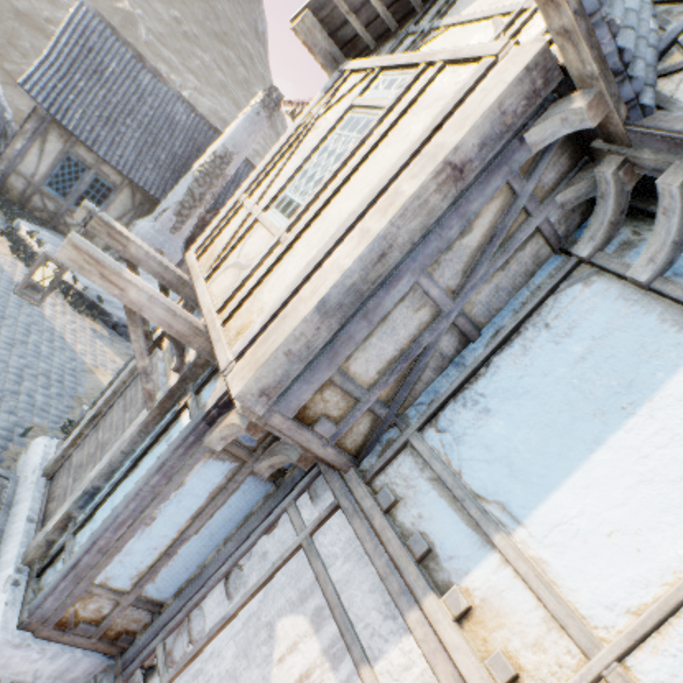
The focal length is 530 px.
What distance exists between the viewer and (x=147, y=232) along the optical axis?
17518 millimetres

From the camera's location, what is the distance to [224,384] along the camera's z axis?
14.2 ft

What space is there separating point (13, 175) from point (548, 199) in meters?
17.5

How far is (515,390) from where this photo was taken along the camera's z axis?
355 cm

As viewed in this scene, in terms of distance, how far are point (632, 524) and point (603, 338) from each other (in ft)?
4.04

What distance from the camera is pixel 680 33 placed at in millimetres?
3497

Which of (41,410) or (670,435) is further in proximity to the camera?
(41,410)

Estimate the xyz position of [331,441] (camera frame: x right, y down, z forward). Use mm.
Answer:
(-67, 783, 3971)

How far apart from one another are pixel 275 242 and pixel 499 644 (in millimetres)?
3583

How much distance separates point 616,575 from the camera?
250 cm

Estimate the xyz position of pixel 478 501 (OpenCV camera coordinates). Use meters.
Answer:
(0.89, 1.04, 3.26)

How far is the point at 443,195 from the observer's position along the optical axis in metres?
3.60

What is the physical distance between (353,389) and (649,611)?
7.49 ft

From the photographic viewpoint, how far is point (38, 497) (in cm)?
599

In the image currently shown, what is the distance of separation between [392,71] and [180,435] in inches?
153

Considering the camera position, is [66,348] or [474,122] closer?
[474,122]

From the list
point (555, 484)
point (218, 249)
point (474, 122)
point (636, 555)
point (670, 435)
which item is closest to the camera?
point (636, 555)

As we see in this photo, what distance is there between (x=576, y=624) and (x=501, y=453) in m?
1.14

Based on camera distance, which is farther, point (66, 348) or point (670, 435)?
point (66, 348)

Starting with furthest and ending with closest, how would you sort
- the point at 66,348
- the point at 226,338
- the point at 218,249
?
1. the point at 66,348
2. the point at 218,249
3. the point at 226,338

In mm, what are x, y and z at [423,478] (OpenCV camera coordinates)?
(596, 988, 3653)

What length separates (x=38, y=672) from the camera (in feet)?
14.5

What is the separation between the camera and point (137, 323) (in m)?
4.60
